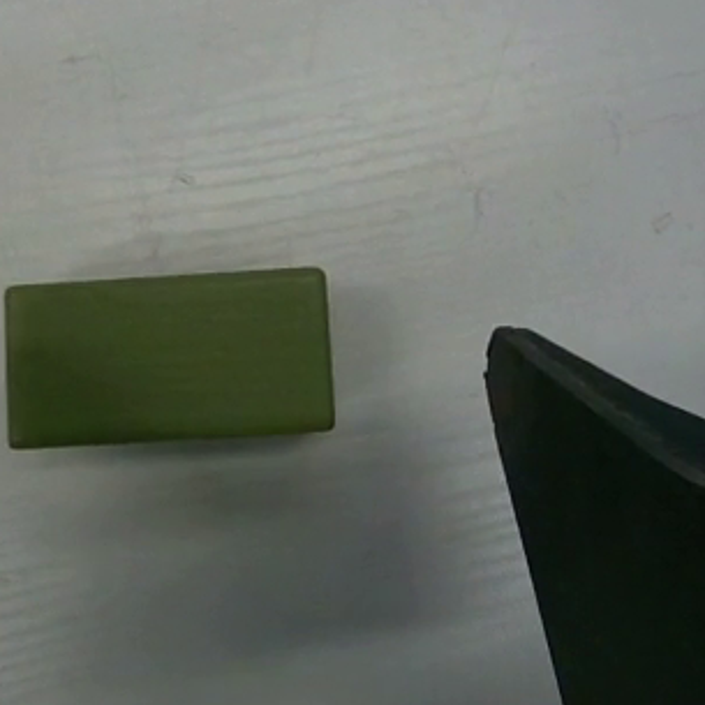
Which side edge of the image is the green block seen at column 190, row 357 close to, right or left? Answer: Left.
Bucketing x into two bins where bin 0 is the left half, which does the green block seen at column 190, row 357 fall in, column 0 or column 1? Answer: Column 0.
